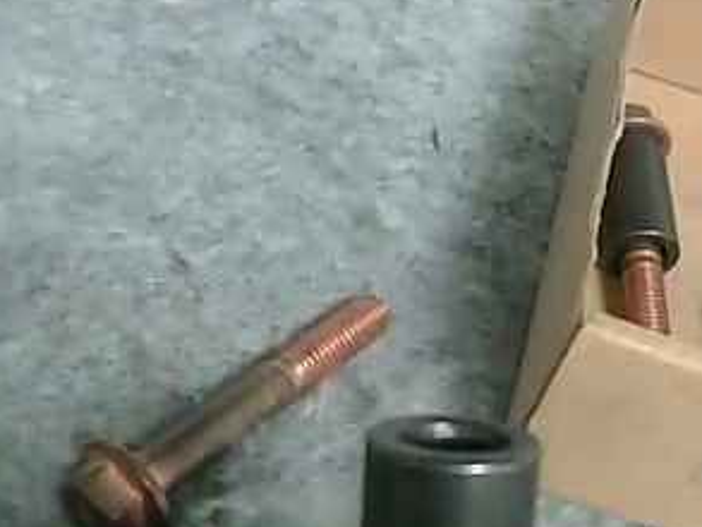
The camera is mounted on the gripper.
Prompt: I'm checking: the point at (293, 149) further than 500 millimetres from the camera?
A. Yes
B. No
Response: B.

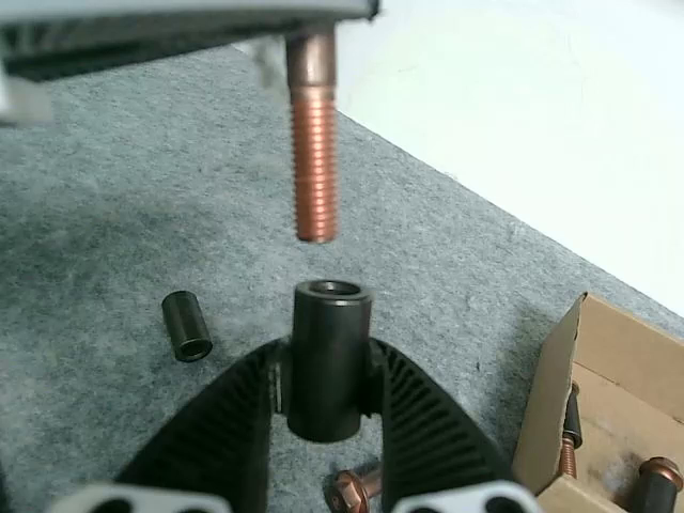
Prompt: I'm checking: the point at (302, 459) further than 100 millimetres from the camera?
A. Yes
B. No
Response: A.

